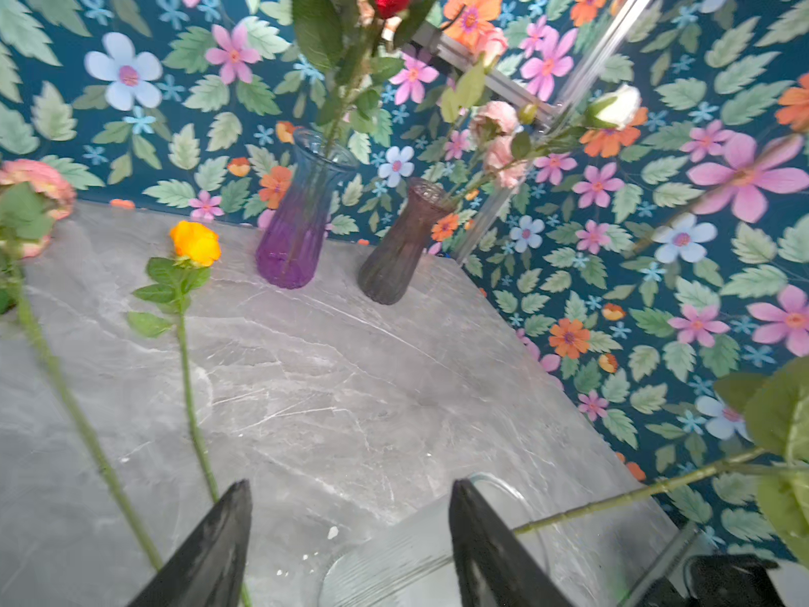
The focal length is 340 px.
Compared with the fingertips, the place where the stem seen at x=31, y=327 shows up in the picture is higher.
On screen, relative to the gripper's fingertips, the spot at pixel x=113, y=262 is higher.
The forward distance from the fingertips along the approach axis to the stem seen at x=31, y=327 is 252 mm.
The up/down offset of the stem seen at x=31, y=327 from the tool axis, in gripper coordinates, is 89 mm down.
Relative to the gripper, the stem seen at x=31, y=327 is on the left.
